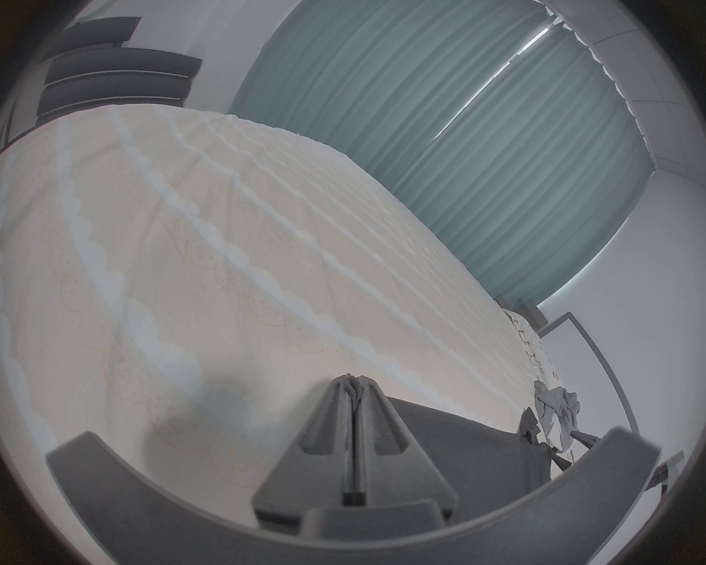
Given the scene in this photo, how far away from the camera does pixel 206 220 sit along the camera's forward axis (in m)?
0.120

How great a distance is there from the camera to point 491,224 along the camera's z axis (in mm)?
1203

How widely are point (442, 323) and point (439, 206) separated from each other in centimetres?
126.6

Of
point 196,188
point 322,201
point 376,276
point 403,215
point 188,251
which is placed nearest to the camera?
point 188,251

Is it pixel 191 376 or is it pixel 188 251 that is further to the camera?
pixel 188 251

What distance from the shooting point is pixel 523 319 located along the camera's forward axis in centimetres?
107.8

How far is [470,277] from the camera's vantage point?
899mm

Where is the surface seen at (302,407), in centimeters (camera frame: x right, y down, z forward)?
(-2.5, 6.4, 8.6)

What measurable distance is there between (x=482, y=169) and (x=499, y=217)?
37.9 centimetres

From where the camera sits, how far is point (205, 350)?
74 millimetres

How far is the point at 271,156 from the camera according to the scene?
277mm

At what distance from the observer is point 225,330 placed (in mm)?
87

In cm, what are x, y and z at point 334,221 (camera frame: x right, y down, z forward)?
(-2.4, -8.5, 25.6)

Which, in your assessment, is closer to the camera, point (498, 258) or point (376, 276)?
point (376, 276)

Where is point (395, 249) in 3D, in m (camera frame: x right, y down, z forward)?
(0.078, -0.060, 0.339)

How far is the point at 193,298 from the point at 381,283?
0.615 ft

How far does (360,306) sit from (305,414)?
0.341 ft

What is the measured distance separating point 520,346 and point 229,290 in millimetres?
1228

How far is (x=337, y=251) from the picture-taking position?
210 millimetres

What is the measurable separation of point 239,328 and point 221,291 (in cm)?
2.6

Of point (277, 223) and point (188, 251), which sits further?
point (277, 223)

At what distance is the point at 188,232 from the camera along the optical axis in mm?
104

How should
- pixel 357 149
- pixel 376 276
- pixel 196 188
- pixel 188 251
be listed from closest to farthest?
pixel 188 251 → pixel 196 188 → pixel 376 276 → pixel 357 149
